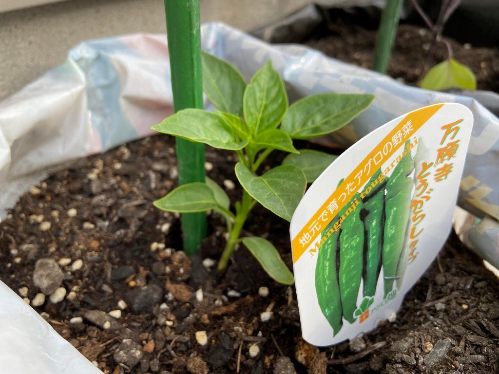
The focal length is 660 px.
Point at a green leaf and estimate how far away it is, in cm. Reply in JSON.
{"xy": [201, 128], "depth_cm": 32.2}
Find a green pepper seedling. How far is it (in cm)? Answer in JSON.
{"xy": [252, 145], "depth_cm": 35.5}
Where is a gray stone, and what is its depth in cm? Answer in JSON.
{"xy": [47, 275], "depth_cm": 37.6}
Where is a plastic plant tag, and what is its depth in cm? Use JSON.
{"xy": [377, 221], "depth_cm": 32.2}
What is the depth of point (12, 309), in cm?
30.9
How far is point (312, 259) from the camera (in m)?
0.298
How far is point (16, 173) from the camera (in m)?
0.414
